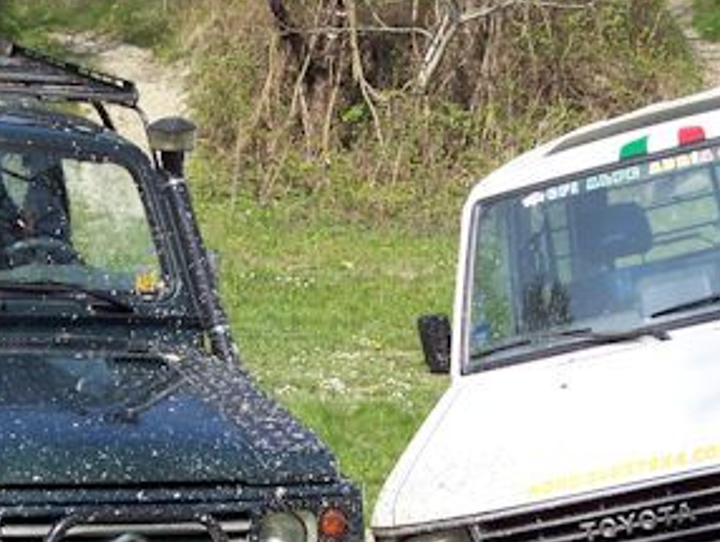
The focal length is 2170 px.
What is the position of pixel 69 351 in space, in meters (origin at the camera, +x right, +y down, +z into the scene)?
(-0.91, 0.25, 6.76)

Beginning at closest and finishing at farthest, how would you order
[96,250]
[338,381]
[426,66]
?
[96,250], [338,381], [426,66]

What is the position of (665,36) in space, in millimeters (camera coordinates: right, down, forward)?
(4614, -3527, 33202)

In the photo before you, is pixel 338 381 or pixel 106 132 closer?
pixel 106 132

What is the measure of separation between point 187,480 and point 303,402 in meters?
7.93

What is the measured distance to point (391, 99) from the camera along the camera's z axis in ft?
86.6

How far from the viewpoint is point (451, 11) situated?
1061 inches

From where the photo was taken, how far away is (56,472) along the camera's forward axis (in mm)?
5706

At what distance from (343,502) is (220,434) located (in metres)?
0.40

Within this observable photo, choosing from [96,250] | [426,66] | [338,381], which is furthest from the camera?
[426,66]

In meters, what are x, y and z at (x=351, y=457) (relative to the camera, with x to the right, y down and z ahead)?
(-0.05, 1.01, 11.71)

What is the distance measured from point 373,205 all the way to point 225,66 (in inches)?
161

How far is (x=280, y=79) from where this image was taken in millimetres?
26877

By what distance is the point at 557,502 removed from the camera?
6159 millimetres

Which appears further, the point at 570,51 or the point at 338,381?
the point at 570,51

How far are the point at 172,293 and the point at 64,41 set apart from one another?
2666cm

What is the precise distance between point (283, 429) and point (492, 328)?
1.54 m

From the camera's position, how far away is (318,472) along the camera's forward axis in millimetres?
6108

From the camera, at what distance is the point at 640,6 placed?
110ft

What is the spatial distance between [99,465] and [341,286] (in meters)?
13.9

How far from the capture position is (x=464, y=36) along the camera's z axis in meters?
27.1

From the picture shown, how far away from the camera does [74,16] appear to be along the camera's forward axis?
34.4 meters

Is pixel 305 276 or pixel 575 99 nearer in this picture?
pixel 305 276
